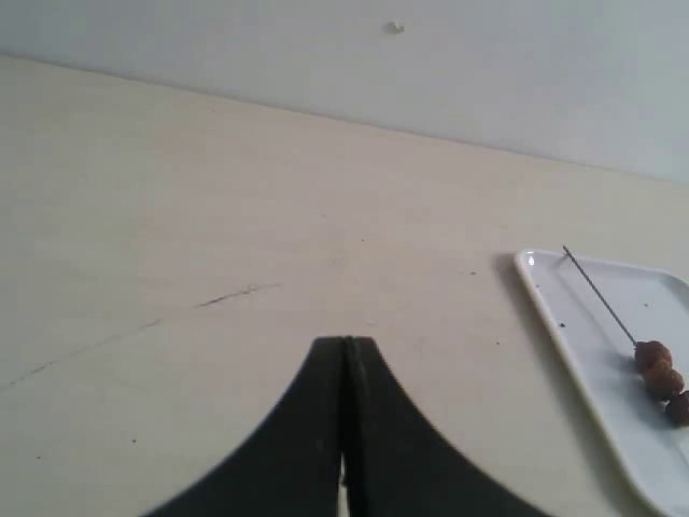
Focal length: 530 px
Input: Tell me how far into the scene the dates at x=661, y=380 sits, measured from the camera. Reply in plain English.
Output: Looks like 0.395 m.
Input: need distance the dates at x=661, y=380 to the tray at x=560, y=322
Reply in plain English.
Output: ~0.080 m
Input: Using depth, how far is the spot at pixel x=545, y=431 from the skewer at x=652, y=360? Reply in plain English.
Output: Straight line: 0.128 m.
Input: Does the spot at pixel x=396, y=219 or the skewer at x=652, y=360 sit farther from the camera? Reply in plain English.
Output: The spot at pixel x=396, y=219, by depth.
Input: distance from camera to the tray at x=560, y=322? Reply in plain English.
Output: About 0.442 m.
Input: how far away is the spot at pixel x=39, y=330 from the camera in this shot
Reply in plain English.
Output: Roughly 0.323 m from the viewpoint.
